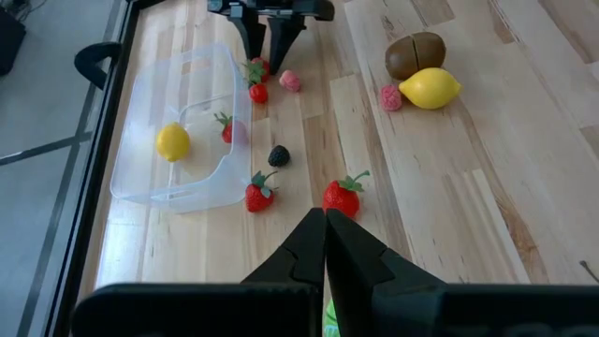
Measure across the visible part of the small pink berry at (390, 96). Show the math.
True size ≈ 3.0 cm
Endpoints: (390, 84), (390, 110)
Size in pixels = 110 - 84 = 26 px
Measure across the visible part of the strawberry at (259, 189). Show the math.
True size ≈ 4.2 cm
Endpoints: (258, 210), (261, 174)
Size in pixels = √((261 - 258)² + (210 - 174)²) = 36 px
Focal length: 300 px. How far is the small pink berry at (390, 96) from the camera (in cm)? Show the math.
Depth = focal length · true size / size in pixels = 300 · 3.0 / 26 = 34.6 cm
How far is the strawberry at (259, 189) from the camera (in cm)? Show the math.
Depth = focal length · true size / size in pixels = 300 · 4.2 / 36 = 35.0 cm
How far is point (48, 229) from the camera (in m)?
1.662
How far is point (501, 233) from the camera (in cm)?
26.4
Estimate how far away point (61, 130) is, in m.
2.006
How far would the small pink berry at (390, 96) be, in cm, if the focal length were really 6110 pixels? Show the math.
Depth = focal length · true size / size in pixels = 6110 · 3.0 / 26 = 705.0 cm
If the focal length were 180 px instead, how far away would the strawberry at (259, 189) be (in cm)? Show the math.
Depth = focal length · true size / size in pixels = 180 · 4.2 / 36 = 21.0 cm
